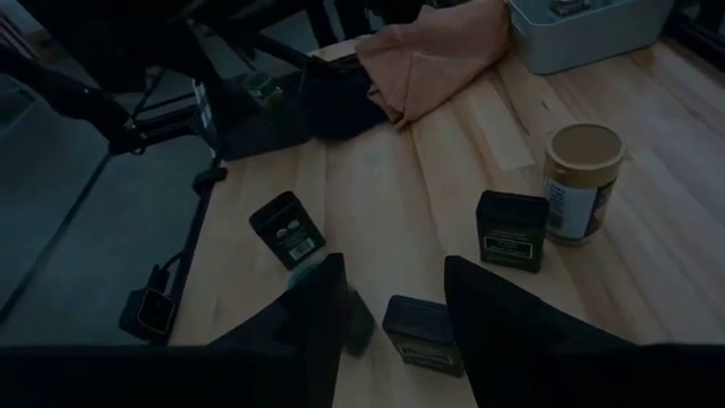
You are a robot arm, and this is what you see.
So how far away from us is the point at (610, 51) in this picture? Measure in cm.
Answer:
52.6 cm
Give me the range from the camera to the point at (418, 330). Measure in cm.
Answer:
27.4 cm
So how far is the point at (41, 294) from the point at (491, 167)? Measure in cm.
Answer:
242.4 cm
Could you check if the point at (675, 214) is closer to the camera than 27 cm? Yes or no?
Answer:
No
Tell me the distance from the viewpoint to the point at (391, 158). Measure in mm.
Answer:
529 mm
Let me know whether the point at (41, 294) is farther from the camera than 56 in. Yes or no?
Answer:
Yes
